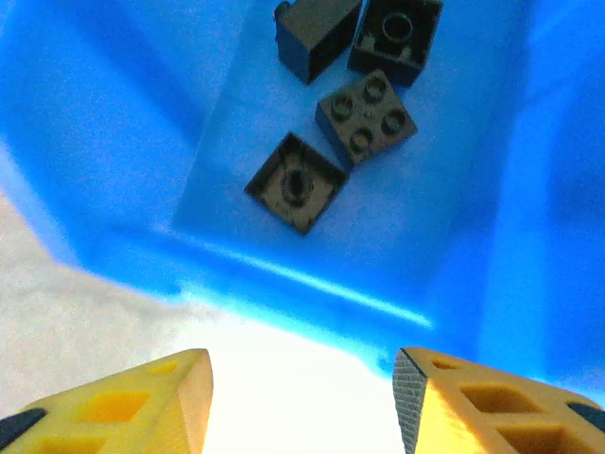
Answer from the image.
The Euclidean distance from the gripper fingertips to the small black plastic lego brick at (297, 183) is 0.09 meters.
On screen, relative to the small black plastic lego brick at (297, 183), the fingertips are lower.
